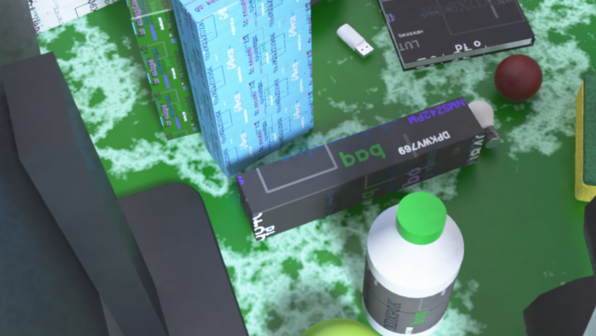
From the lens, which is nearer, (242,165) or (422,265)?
(422,265)

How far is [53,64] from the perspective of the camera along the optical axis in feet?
1.26

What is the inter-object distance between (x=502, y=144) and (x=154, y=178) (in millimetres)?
289

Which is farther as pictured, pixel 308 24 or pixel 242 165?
pixel 242 165

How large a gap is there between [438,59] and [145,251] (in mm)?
305

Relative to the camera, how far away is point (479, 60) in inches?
28.85

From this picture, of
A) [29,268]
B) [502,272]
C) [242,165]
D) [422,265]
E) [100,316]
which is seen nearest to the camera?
[29,268]

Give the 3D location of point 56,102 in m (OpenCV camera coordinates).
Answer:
(-0.109, -0.030, 0.373)

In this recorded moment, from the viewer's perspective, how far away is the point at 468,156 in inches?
26.14

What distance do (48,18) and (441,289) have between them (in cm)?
44.8

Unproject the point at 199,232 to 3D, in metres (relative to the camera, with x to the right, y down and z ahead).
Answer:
(-0.076, 0.050, 0.640)

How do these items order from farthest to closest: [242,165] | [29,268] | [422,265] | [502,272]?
[242,165] → [502,272] → [422,265] → [29,268]

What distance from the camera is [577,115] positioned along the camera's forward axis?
69.1 centimetres

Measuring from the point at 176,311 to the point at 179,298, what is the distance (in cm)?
1.1

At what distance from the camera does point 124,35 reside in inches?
29.95

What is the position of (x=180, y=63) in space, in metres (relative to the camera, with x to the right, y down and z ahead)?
(-0.089, -0.078, 0.621)

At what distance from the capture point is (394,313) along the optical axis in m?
0.56

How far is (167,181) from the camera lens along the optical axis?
26.65 inches

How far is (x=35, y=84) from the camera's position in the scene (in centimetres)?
37.9

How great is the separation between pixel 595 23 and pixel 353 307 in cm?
35.6

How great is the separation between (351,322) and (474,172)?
0.632 ft

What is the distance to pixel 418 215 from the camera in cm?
49.8
